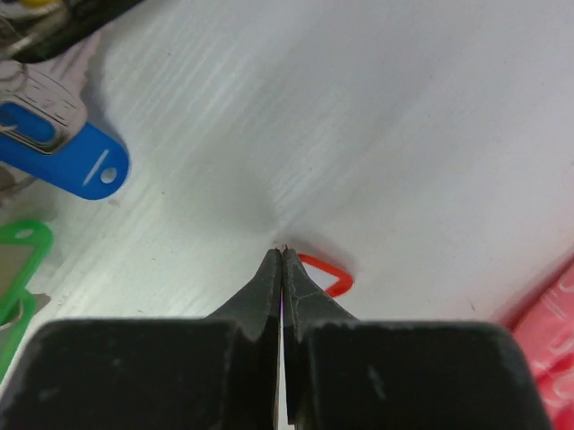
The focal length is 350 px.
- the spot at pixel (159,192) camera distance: 0.135 metres.
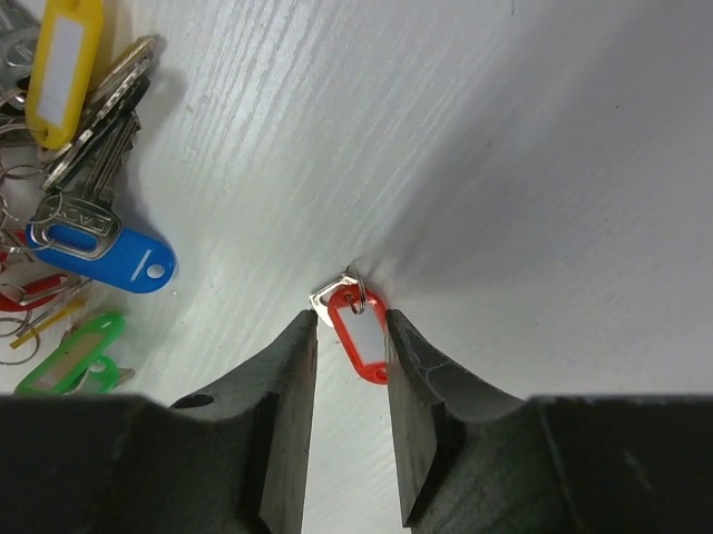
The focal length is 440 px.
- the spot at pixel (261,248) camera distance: 0.158 metres.
